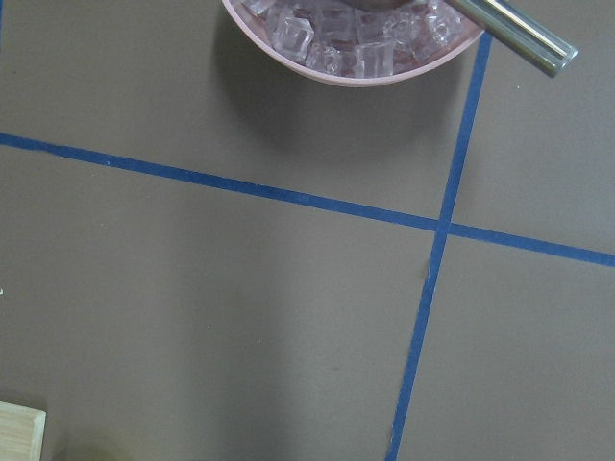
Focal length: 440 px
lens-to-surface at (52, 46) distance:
37 cm
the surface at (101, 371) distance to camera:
39 cm
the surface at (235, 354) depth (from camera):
39 cm
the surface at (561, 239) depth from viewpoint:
37 cm
